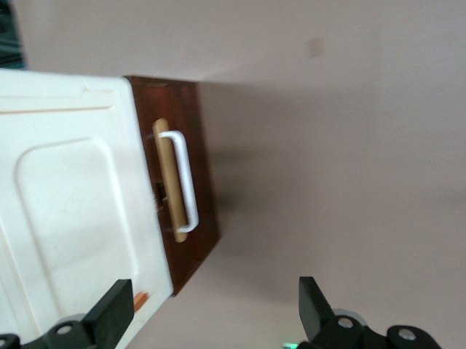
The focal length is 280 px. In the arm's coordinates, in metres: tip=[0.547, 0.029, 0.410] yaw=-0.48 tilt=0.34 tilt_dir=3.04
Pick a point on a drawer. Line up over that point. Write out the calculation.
Drawer: at (204, 182)
Where the gripper would land: (294, 147)
Offset right in the picture: about -0.174 m
Offset up in the picture: about -0.074 m
Picture right, in the arm's axes = (cos(yaw), sin(yaw)) = (cos(-0.48), sin(-0.48)) = (0.887, -0.462)
Picture up, in the arm's axes = (-sin(yaw), cos(yaw)) = (0.462, 0.887)
Move = offset right * picture right + offset up * picture up = -0.174 * (0.887, -0.462) + (-0.074) * (0.462, 0.887) = (-0.189, 0.015) m
Target = tip + move = (0.547, 0.029) + (-0.189, 0.015) = (0.358, 0.044) m
Length of the move = sqrt((-0.189)^2 + 0.015^2) = 0.190 m
Lined up to begin with (within 0.02 m)? 0.190 >= 0.02, so no
